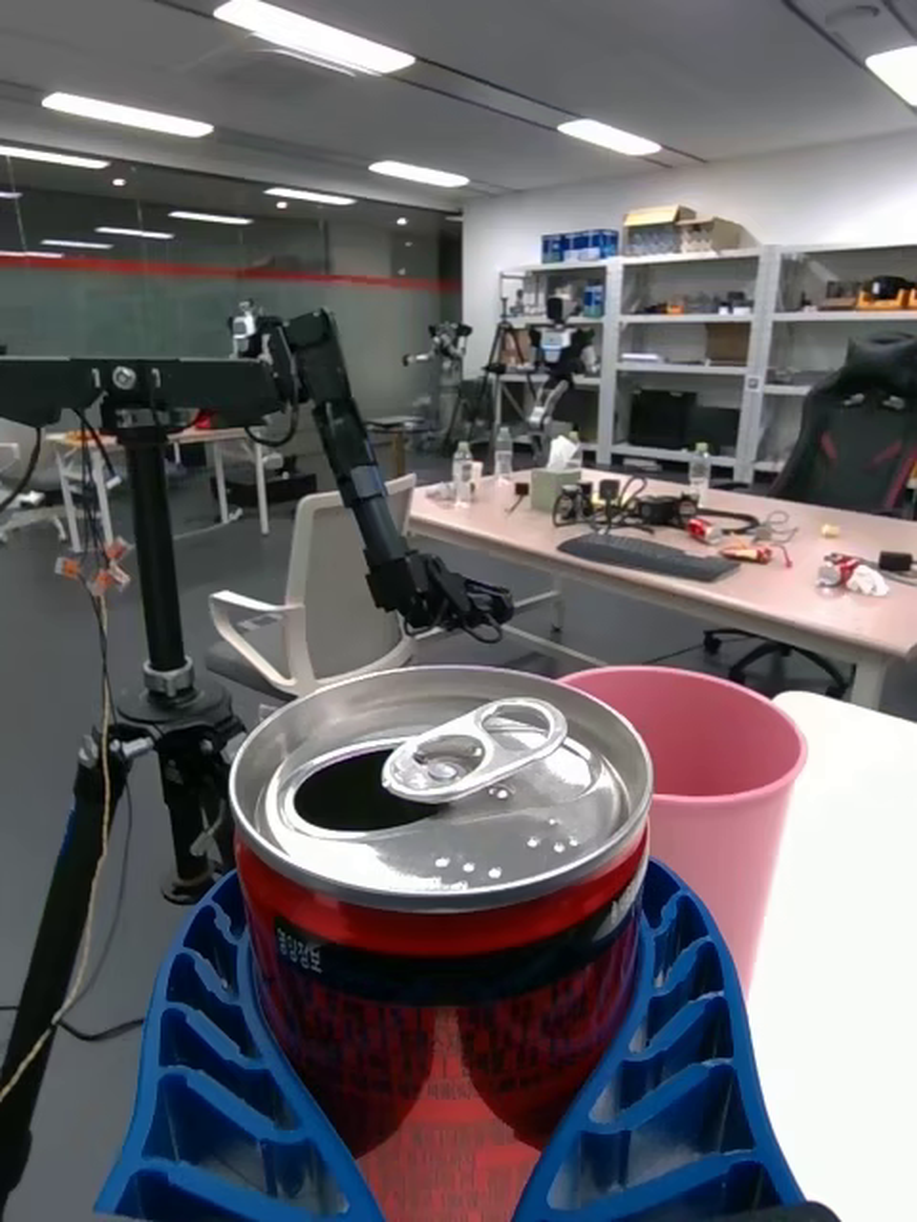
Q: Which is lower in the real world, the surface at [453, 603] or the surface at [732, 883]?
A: the surface at [732, 883]
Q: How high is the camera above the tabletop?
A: 45.7 centimetres
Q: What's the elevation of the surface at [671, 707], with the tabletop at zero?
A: 21.7 centimetres
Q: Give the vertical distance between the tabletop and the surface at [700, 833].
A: 21.7 centimetres
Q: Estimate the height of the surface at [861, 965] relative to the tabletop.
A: 0.0 centimetres
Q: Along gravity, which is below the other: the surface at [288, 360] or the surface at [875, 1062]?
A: the surface at [875, 1062]
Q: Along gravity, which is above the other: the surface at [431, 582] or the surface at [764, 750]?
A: the surface at [431, 582]
